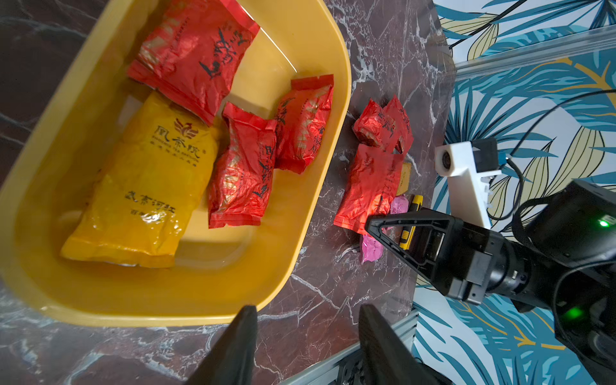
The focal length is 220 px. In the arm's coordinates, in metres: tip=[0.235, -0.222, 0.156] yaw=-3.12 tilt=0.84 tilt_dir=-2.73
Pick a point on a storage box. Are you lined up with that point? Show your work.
Storage box: pixel (167, 300)
Going straight down, the gripper lands at: (194, 232)
Error right in the picture ≈ -0.034 m
Error up in the picture ≈ -0.021 m
Picture right, in the arm's axes = (cos(yaw), sin(yaw)) = (cos(-3.12), sin(-3.12)) = (-1.000, -0.022)
Picture up, in the arm's axes = (-sin(yaw), cos(yaw)) = (0.022, -1.000)
Move = error right · picture right + error up · picture up = -0.034 · (-1.000, -0.022) + (-0.021) · (0.022, -1.000) = (0.034, 0.022) m
Goal = tip + move = (0.235, -0.222) + (0.034, 0.022) = (0.269, -0.200) m
Distance to move = √(0.034² + 0.022²) = 0.040 m
Lined up (within 0.02 m)? 0.040 ≥ 0.02, so no
